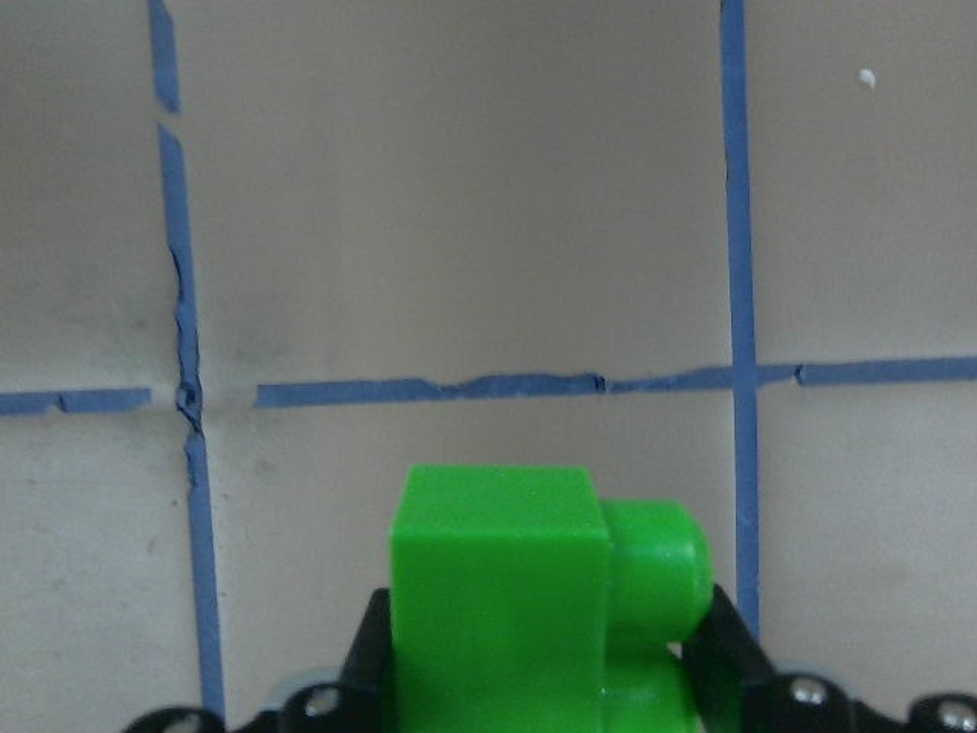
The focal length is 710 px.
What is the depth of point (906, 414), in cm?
30.6
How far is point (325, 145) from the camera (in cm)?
29.9
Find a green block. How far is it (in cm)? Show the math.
Pixel: (524, 584)
Edges: (391, 599), (709, 599)
Span in pixels = 709 - 391 = 318 px
Real span ≈ 6.1 cm
Depth = focal length × real span / span in pixels = 710 × 6.1 / 318 = 13.6 cm
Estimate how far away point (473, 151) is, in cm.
29.9
